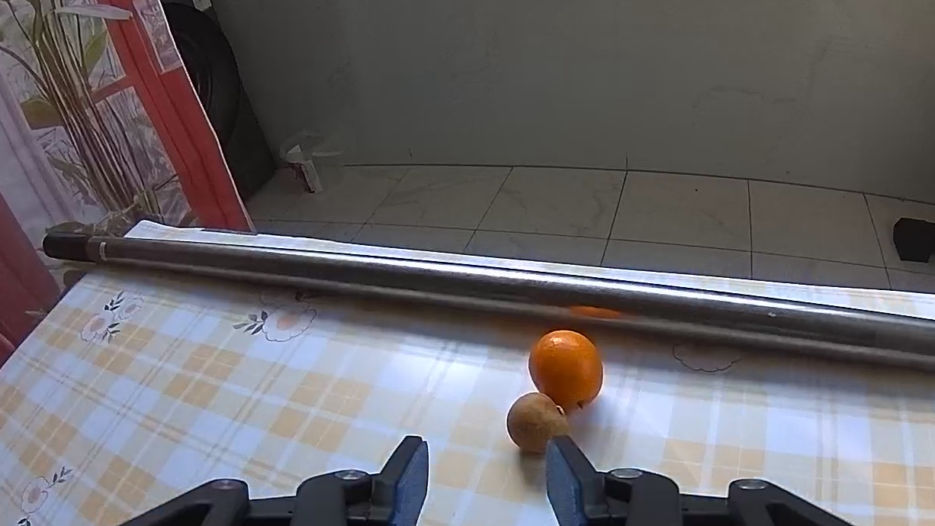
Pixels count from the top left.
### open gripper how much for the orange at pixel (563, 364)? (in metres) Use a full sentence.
The width of the orange at pixel (563, 364) is 0.038 meters.

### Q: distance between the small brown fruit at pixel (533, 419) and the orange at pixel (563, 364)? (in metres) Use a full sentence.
A straight line from the small brown fruit at pixel (533, 419) to the orange at pixel (563, 364) would be 0.031 meters long.

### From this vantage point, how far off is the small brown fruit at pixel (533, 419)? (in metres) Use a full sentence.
The range from the camera to the small brown fruit at pixel (533, 419) is 0.251 meters.

